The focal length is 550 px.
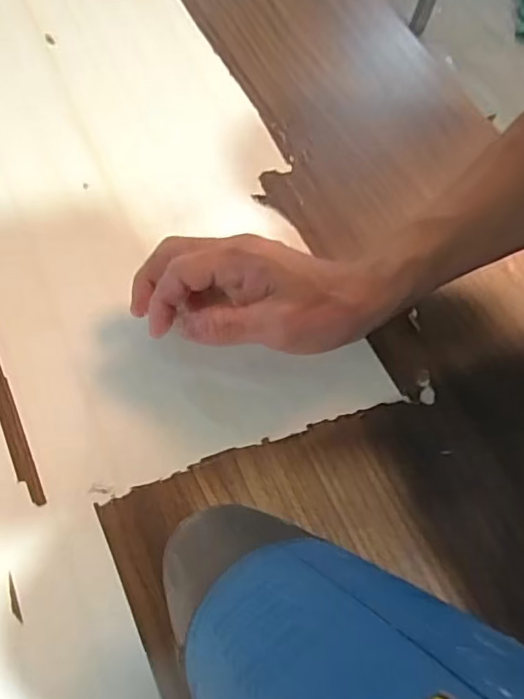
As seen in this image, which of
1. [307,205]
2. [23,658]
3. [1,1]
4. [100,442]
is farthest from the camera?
[1,1]

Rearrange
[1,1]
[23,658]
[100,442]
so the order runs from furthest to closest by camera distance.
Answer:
[1,1]
[100,442]
[23,658]

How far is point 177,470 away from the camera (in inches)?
12.39

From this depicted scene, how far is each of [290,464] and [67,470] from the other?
0.133 metres

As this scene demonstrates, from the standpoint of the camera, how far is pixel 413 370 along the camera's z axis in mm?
374

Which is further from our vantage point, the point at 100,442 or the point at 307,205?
the point at 307,205

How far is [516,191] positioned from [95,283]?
25.1 centimetres

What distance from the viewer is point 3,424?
31.3cm

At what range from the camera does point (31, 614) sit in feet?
0.858

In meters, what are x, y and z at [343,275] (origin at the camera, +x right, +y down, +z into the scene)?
(0.042, -0.037, 0.332)

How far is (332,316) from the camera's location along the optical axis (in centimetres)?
31.4

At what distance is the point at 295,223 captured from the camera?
42.7 centimetres

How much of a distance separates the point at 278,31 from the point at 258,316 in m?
0.357

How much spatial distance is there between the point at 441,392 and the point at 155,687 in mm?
246

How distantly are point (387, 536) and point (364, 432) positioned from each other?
64 mm

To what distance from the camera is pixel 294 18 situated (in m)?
0.575

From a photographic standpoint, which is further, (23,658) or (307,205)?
(307,205)

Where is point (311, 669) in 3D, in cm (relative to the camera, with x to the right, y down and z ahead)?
(0.9, 6.2, 9.9)

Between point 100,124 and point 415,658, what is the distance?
528 mm

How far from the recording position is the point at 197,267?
12.45 inches

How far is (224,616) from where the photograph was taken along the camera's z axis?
5.23 inches

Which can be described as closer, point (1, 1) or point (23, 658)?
point (23, 658)

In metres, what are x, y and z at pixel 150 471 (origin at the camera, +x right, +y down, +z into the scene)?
(-0.068, 0.075, 0.311)
